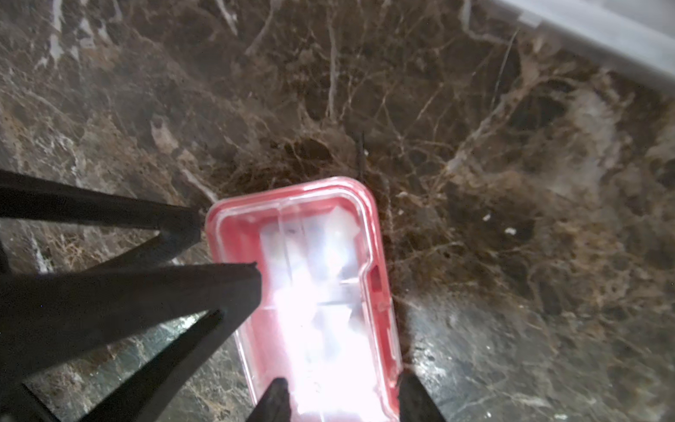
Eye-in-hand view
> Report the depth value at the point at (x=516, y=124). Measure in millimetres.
96 millimetres from the camera.
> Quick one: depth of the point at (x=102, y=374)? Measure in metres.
About 0.187 metres from the camera.
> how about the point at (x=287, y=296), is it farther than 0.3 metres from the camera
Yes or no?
no
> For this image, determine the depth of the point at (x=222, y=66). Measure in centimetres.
The depth is 12.1 centimetres.
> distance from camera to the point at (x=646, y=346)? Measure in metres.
The depth is 0.095 metres.
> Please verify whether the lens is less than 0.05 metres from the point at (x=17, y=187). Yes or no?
no
